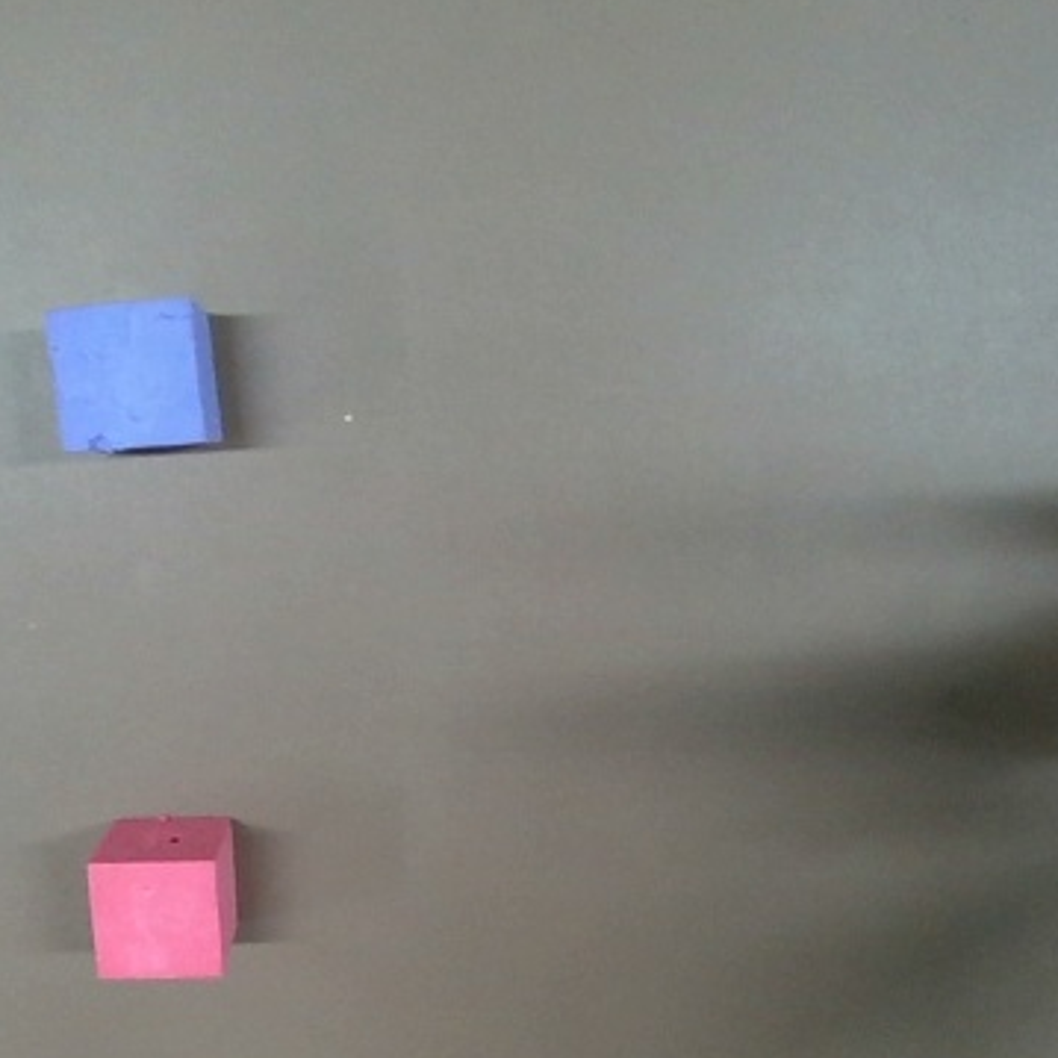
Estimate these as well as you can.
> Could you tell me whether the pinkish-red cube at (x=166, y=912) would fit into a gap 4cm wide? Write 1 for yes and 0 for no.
0
